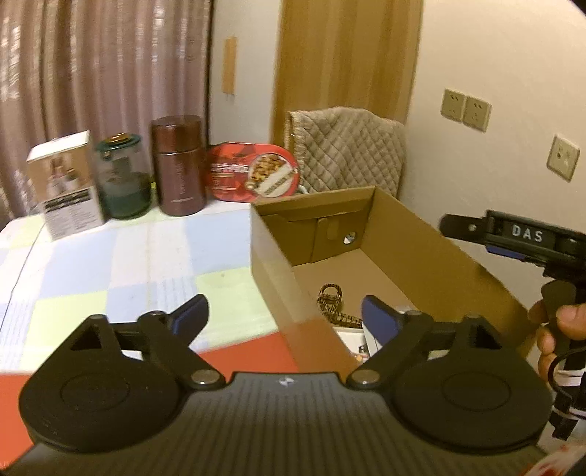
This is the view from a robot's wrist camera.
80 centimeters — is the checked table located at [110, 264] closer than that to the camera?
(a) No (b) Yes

b

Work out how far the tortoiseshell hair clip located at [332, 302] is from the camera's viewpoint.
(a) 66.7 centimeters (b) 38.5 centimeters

b

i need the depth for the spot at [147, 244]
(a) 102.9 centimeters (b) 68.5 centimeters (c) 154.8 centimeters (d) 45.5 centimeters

d

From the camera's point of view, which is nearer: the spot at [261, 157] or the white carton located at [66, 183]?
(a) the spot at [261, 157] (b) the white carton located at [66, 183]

b

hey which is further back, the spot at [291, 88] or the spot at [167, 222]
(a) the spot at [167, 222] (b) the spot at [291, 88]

b

